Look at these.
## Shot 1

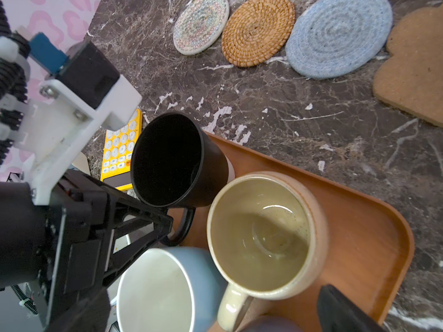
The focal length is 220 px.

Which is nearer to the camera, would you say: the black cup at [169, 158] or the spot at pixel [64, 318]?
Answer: The spot at pixel [64, 318]
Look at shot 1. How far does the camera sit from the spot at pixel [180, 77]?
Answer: 36.8 centimetres
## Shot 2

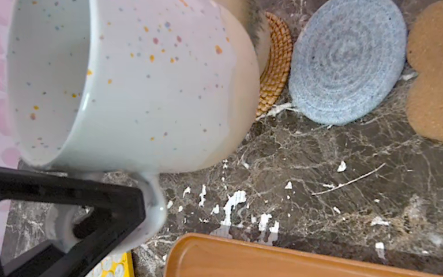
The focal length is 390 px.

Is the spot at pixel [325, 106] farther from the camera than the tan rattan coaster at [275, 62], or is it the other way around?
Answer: The tan rattan coaster at [275, 62]
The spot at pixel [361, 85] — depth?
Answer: 29.7 centimetres
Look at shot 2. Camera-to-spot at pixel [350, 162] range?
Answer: 29.7 centimetres
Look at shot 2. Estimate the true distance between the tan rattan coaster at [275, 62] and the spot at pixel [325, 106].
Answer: 7.3 centimetres
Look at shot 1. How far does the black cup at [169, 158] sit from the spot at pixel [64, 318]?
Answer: 19.8 centimetres
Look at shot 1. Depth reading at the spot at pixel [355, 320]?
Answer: 7.1 centimetres
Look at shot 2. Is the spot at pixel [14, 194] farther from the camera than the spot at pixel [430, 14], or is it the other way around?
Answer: The spot at pixel [430, 14]
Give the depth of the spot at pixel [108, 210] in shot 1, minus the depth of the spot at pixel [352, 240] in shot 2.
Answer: -15.1 centimetres
